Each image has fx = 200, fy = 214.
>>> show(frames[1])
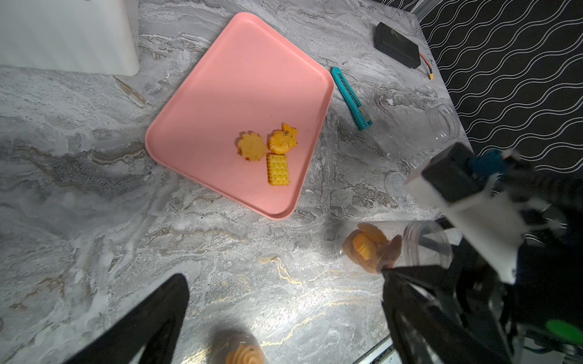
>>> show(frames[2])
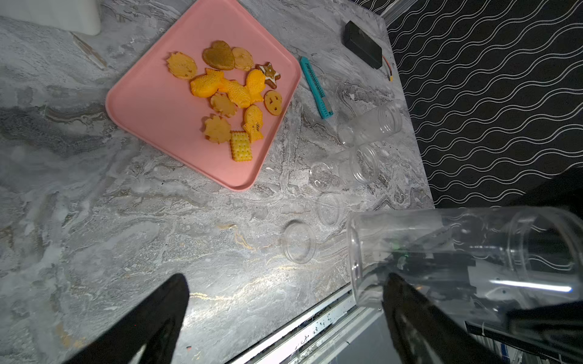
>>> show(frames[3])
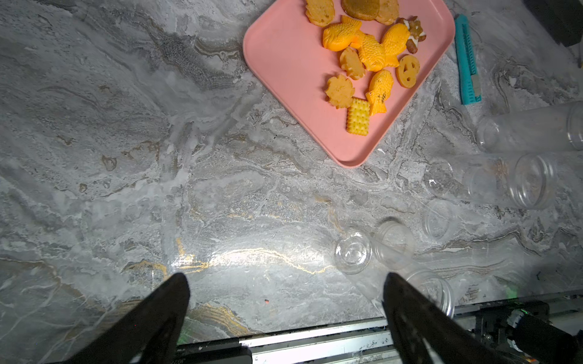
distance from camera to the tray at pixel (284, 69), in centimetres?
26.6 centimetres.

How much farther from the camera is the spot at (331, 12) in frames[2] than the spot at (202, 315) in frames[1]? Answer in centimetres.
34.6 centimetres.

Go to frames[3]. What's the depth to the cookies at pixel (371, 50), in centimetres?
28.2 centimetres.

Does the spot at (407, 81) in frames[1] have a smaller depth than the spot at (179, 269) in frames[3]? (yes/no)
No.

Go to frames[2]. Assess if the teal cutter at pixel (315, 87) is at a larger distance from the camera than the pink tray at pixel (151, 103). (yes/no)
Yes.

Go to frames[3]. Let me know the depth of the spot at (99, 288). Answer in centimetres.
21.7 centimetres.

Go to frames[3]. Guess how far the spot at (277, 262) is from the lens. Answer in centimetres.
26.8 centimetres.

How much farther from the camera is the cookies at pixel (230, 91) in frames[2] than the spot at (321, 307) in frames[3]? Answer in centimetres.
5.8 centimetres.

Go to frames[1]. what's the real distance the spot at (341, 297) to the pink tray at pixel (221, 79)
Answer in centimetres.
36.8 centimetres.

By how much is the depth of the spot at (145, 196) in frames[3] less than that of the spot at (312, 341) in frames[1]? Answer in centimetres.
5.0 centimetres.

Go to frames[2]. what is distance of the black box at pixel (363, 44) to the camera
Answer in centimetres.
59.0 centimetres.

